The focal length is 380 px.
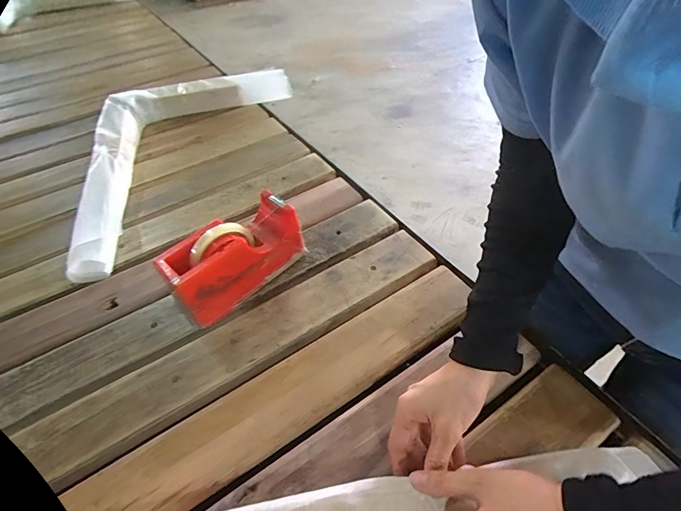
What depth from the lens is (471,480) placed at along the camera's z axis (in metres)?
0.313

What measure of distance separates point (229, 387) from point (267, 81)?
0.845m

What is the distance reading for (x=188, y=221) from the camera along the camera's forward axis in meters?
0.691

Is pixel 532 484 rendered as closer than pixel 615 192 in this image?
No

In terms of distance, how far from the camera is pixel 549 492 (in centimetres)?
27.3

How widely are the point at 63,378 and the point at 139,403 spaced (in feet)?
0.398

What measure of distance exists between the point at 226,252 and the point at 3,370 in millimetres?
348

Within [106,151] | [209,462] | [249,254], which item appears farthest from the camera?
[106,151]

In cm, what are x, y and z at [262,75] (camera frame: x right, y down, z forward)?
(-21.3, -48.7, 101.9)

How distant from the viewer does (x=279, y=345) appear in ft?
1.695

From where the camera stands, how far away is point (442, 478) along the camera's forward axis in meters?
0.324

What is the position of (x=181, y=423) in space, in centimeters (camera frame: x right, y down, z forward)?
(-19.5, 20.5, 45.9)

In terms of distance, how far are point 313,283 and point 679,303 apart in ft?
1.404

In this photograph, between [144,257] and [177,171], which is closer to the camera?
[144,257]

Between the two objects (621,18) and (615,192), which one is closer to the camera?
(621,18)

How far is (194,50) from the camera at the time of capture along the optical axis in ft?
4.065

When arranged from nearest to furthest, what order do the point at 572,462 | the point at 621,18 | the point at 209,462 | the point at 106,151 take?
the point at 621,18 < the point at 572,462 < the point at 209,462 < the point at 106,151

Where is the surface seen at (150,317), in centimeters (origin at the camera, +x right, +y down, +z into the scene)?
(-28.0, 9.2, 55.4)

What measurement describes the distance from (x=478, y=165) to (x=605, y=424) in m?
1.859

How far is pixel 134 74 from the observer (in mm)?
1137

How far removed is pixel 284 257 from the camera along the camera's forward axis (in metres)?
0.589

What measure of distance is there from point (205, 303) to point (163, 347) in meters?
0.089

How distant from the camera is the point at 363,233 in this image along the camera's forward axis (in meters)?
0.661
